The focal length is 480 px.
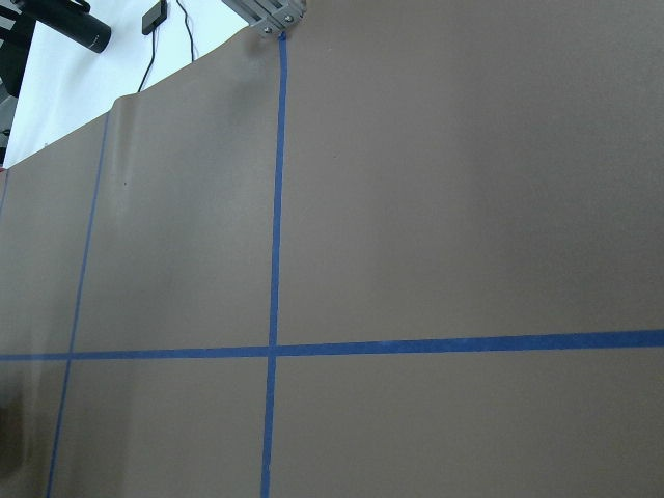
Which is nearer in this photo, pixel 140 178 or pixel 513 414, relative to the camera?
pixel 513 414

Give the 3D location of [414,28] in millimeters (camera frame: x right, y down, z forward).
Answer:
(77, -205, 448)

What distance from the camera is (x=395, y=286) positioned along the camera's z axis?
39.9 centimetres

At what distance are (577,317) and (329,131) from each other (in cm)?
28.7

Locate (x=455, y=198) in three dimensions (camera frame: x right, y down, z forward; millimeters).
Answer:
(99, -39, 384)

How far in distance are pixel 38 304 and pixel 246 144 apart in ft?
1.633

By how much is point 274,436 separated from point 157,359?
206 mm

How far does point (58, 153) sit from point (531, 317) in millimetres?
872

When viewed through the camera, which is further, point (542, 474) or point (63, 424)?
point (63, 424)

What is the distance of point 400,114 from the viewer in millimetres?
435

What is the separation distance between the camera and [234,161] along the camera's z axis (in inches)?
22.16

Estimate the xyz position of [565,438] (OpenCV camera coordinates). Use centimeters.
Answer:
(14.8, 12.1, 30.2)

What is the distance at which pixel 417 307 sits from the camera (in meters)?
0.383

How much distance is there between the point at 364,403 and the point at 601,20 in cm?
34.1

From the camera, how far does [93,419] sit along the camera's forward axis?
0.618m

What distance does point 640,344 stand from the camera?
289 mm

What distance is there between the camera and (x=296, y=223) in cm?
48.2

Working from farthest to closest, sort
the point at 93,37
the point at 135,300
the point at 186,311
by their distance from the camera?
1. the point at 93,37
2. the point at 135,300
3. the point at 186,311

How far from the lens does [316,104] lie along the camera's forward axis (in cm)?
50.2

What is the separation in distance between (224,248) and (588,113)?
1.235ft

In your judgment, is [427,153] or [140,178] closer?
[427,153]

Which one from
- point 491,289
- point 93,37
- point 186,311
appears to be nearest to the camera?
point 491,289

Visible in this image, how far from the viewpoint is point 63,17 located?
104.8 cm
